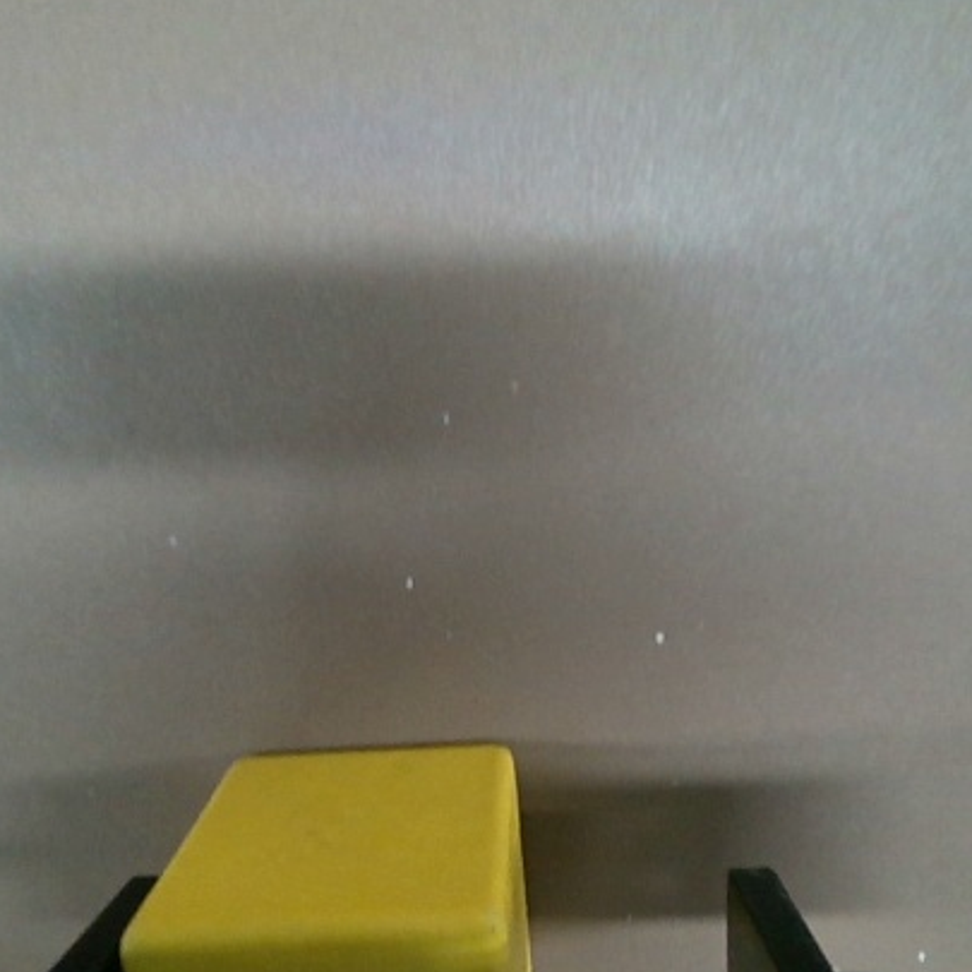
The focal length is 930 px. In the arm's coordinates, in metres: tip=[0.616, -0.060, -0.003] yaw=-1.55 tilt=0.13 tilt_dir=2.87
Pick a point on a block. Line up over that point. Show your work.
Block: pixel (339, 934)
Where the gripper would land: (456, 891)
Gap right in the image ≈ -0.009 m
Gap up in the image ≈ 0.024 m, after correcting for the viewing angle (in raw pixels, the point is below the landing spot)
Image right, in the arm's axes = (cos(yaw), sin(yaw)) = (cos(-1.55), sin(-1.55)) = (0.021, -1.000)
Image up, in the arm's axes = (-sin(yaw), cos(yaw)) = (1.000, 0.021)
Move = gap right × image right + gap up × image up = -0.009 × (0.021, -1.000) + 0.024 × (1.000, 0.021) = (0.024, 0.010) m
Target = tip + move = (0.616, -0.060) + (0.024, 0.010) = (0.640, -0.050) m
Length of the move = √(0.024² + 0.010²) = 0.026 m
Lined up before the move (within 0.02 m)? 0.026 ≥ 0.02, so no
